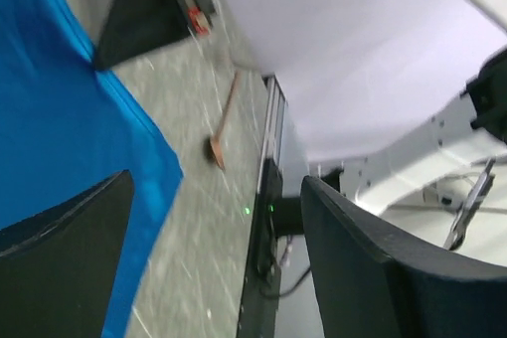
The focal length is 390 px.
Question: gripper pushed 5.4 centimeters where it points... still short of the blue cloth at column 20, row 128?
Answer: Yep

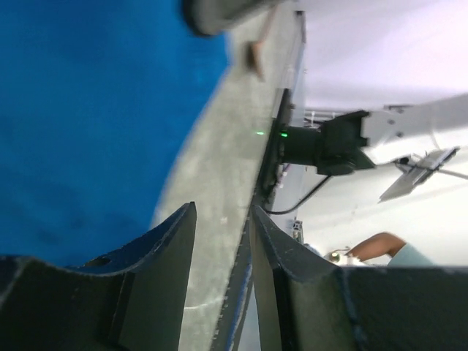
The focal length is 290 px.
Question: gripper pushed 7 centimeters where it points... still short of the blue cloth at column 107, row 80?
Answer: Nope

